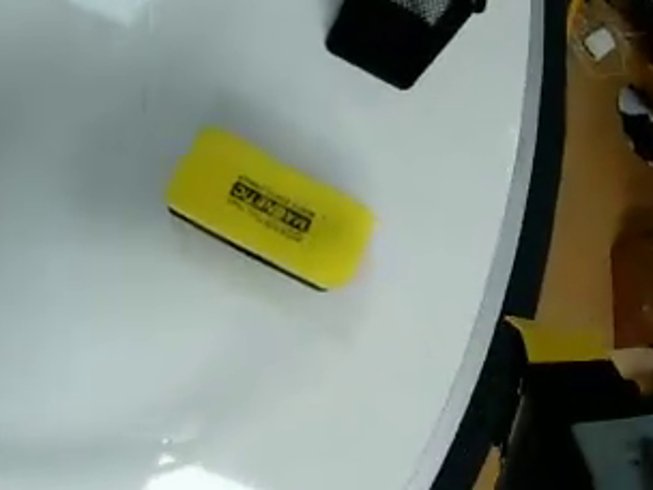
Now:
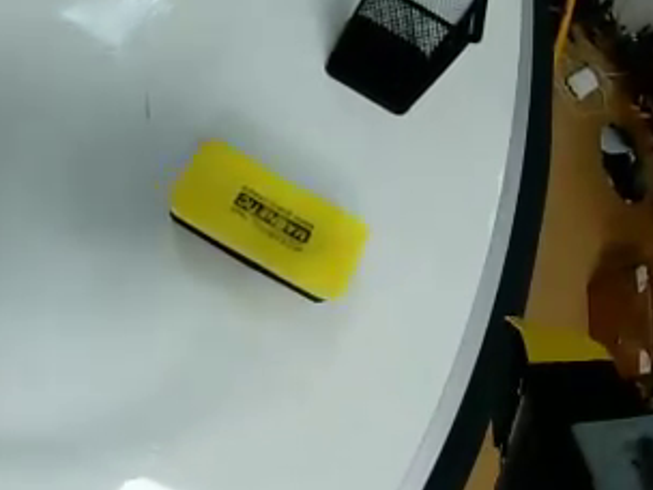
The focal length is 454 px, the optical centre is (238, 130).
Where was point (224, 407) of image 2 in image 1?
[231, 399]
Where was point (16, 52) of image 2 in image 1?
[10, 50]
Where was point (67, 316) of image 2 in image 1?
[73, 314]
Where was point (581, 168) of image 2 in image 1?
[600, 131]
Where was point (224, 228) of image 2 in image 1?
[223, 220]
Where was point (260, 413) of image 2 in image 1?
[268, 404]
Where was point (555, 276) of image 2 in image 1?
[577, 240]
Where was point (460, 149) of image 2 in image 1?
[471, 123]
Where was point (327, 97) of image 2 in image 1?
[329, 75]
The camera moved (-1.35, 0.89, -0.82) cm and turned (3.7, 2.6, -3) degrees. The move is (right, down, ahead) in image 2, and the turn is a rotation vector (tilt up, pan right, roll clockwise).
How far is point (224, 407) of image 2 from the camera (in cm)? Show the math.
Same point in image 1: (231, 399)
Lens distortion: too large to triangulate
Depth ≈ 21.4 cm
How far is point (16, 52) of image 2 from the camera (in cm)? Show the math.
Same point in image 1: (10, 50)
Lens distortion: too large to triangulate
Depth ≈ 29.7 cm
